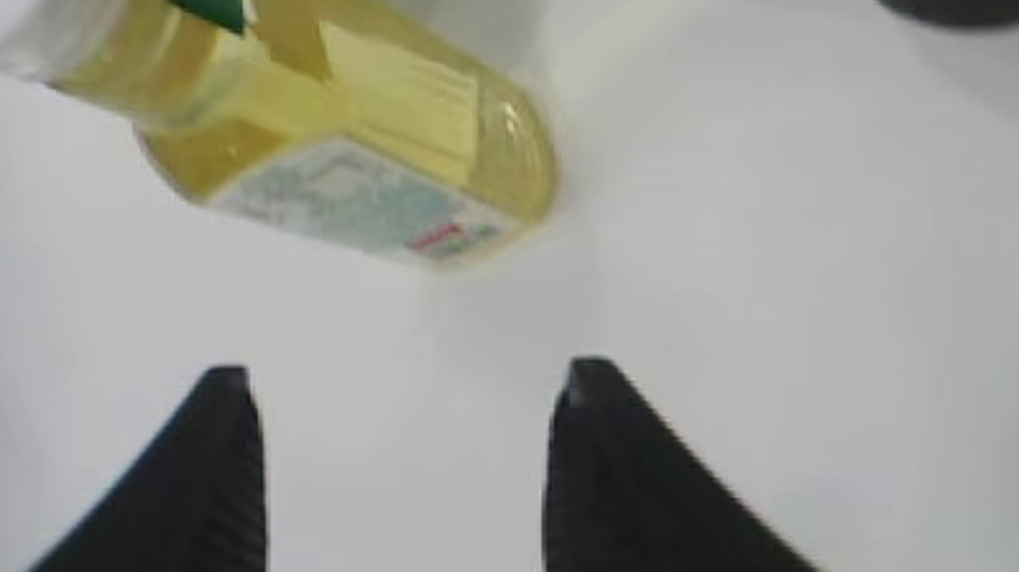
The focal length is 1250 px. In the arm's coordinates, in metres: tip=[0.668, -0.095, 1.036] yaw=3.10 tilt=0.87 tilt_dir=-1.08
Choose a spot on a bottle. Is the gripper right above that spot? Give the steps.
Bottle: pixel (279, 93)
Where the gripper would land: (877, 464)
Gap right in the picture ≈ -0.102 m
Gap up in the picture ≈ 0.085 m
Picture right, in the arm's axes = (cos(yaw), sin(yaw)) = (cos(3.10), sin(3.10)) = (-0.999, 0.042)
Picture up, in the arm's axes = (-sin(yaw), cos(yaw)) = (-0.042, -0.999)
Move = gap right × picture right + gap up × picture up = -0.102 × (-0.999, 0.042) + 0.085 × (-0.042, -0.999) = (0.098, -0.089) m
New position = tip + move = (0.668, -0.095) + (0.098, -0.089) = (0.766, -0.184) m
Length of the move = √(0.098² + (-0.089)²) = 0.132 m
Lined up (within 0.02 m)? 0.132 ≥ 0.02, so no
